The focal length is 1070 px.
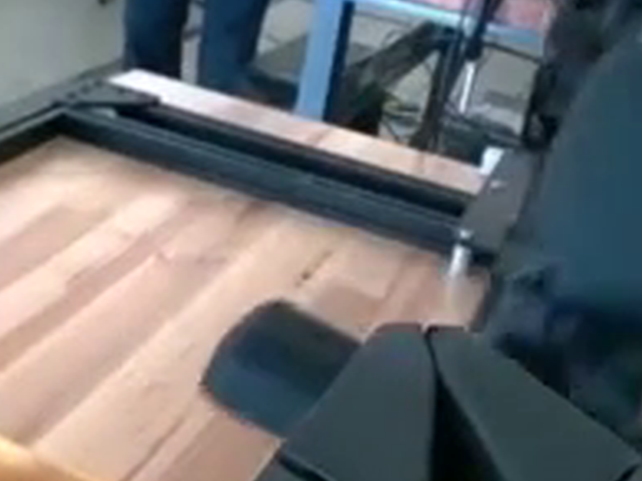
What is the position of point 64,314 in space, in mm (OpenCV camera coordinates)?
(-136, 39, 568)

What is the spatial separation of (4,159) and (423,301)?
304 millimetres

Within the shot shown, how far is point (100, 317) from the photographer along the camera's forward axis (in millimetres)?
575

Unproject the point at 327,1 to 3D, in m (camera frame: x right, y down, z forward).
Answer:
(0.011, -0.398, 1.761)

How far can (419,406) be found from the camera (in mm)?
85

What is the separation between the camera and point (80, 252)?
2.091ft

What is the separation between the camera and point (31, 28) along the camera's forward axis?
146.27 inches

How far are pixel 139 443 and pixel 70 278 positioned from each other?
0.503 ft

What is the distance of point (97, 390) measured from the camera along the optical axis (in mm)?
514

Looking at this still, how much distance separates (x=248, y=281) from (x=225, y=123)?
22.8 centimetres

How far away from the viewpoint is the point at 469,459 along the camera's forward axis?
0.275 feet

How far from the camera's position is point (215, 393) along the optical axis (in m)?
0.32

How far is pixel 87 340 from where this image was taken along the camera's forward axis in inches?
21.75

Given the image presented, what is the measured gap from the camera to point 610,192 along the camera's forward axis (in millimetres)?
243

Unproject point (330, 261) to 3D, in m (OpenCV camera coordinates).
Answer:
(0.006, 0.013, 0.682)

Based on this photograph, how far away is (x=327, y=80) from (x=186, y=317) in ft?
4.14
